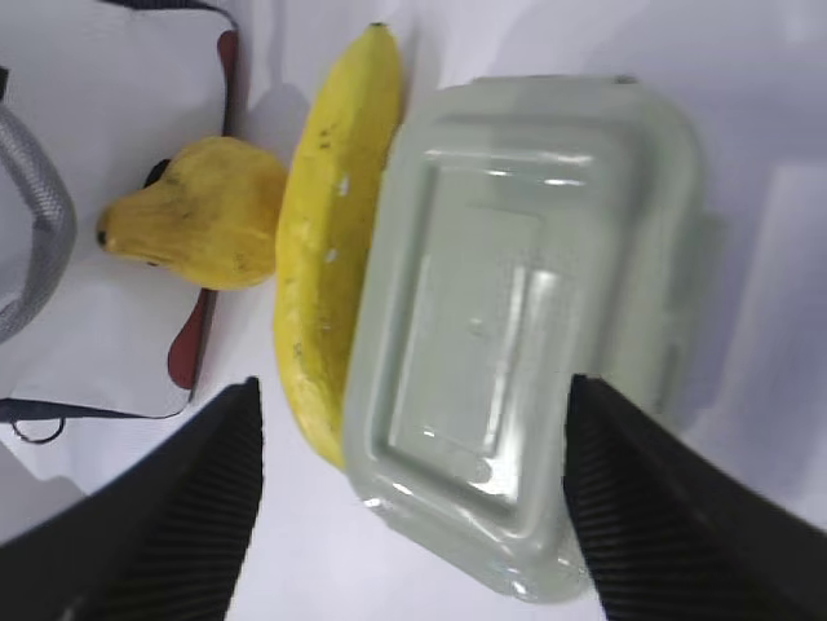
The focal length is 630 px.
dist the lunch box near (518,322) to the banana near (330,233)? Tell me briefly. Roughly 0.117 m in a straight line.
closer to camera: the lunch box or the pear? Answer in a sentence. That's the lunch box.
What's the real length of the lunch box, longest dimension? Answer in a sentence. I'd put the lunch box at 0.142 m.
